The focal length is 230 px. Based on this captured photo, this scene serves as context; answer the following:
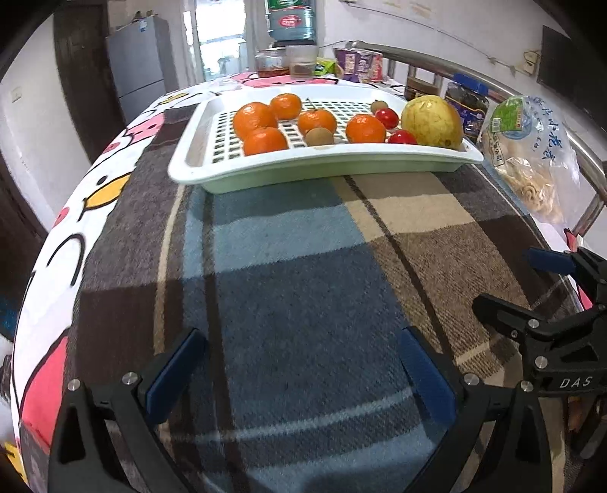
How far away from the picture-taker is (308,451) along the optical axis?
7.7 cm

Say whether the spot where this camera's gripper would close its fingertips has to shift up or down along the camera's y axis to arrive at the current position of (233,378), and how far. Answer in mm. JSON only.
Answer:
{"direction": "down", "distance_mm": 20}

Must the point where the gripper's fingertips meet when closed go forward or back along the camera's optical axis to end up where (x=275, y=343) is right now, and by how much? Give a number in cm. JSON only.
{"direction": "back", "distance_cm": 2.2}

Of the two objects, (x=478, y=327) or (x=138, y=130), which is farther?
(x=138, y=130)

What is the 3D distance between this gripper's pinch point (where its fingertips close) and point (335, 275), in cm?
3.3

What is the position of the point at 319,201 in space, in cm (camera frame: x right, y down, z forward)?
(1.5, -4.4, 16.9)

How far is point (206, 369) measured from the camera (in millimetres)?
99

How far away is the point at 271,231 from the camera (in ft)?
0.498

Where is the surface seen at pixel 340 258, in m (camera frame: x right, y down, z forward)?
(0.024, -0.002, 0.138)

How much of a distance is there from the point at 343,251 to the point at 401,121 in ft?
0.571

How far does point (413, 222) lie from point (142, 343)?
19.6cm

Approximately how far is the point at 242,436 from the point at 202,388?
0.030m

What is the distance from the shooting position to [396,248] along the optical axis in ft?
0.468

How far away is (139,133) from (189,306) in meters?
0.422

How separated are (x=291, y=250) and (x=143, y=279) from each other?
0.332 feet

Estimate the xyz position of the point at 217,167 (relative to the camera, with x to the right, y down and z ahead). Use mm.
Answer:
(-56, -63, 141)

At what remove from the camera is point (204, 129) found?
224 millimetres

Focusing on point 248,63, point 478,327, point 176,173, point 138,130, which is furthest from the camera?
point 248,63

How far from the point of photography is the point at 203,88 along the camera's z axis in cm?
47.8

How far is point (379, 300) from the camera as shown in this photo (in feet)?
0.398

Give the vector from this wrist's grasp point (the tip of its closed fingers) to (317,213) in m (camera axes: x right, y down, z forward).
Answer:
(0.012, -0.068, 0.031)

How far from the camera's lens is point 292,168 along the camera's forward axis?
165mm

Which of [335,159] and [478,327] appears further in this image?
[335,159]

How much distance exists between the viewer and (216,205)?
0.168 metres

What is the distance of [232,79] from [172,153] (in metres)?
0.517

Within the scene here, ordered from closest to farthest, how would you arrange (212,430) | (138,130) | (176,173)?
(212,430) < (176,173) < (138,130)
